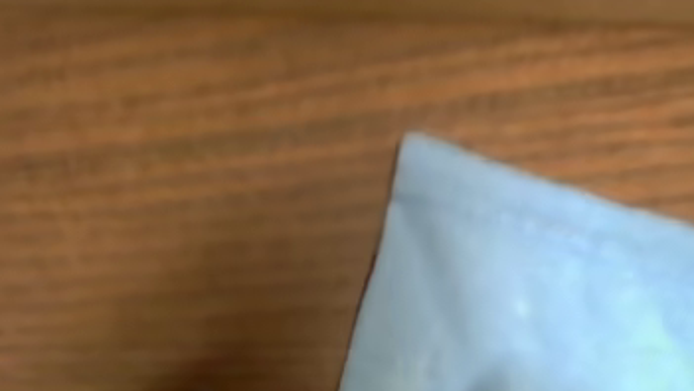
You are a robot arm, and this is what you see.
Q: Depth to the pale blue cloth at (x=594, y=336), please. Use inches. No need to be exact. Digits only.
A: 6
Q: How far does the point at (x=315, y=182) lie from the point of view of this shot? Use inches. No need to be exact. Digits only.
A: 6
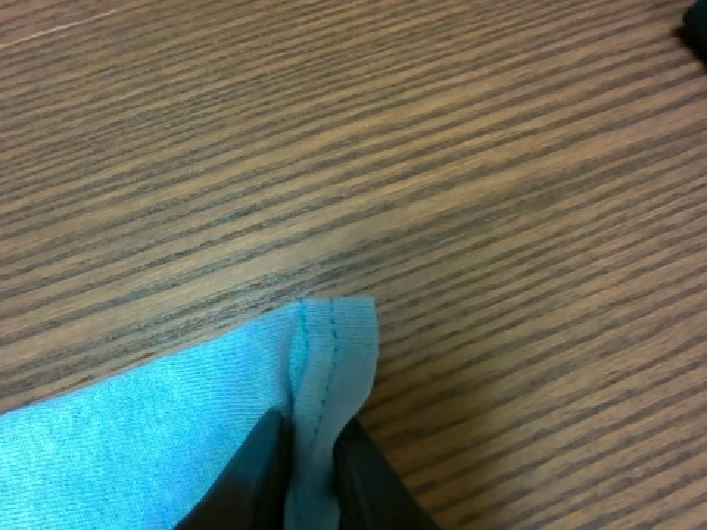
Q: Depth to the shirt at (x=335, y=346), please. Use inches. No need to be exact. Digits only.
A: 4
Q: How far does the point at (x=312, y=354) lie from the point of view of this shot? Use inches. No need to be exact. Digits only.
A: 4
